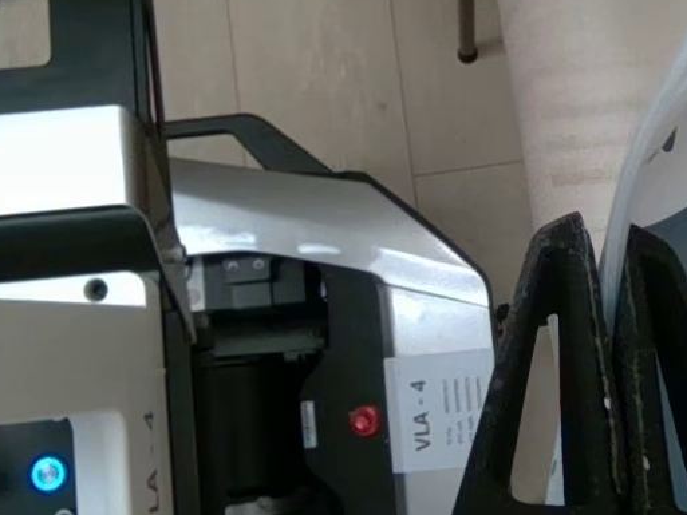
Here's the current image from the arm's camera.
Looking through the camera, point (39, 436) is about 19 in away.
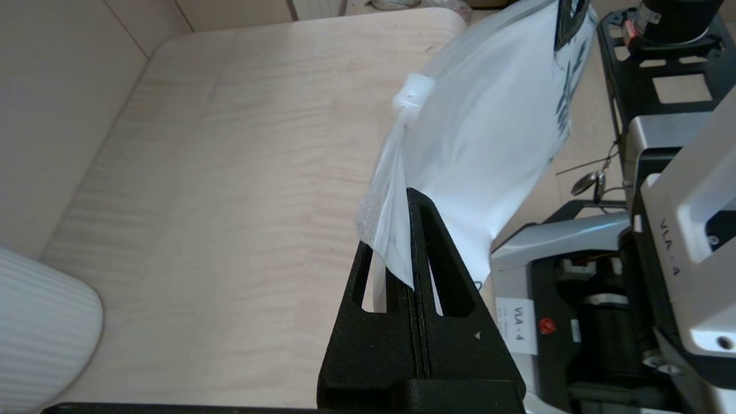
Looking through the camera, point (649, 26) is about 20 in away.
